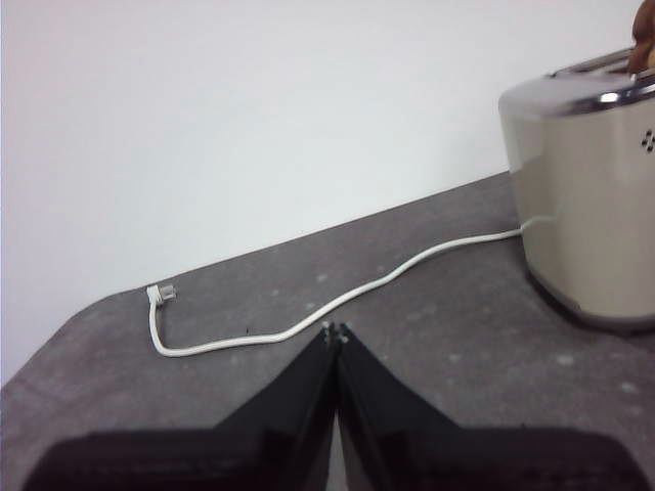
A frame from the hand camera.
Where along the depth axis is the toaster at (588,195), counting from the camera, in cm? Roughly 30.0 cm from the viewpoint.
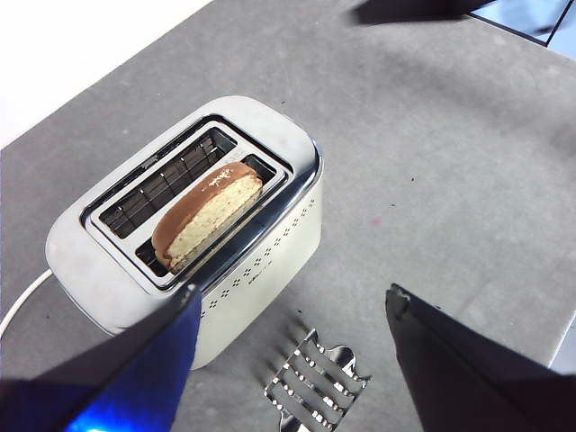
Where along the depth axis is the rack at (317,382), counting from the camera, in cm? Roughly 45.8 cm from the viewpoint.
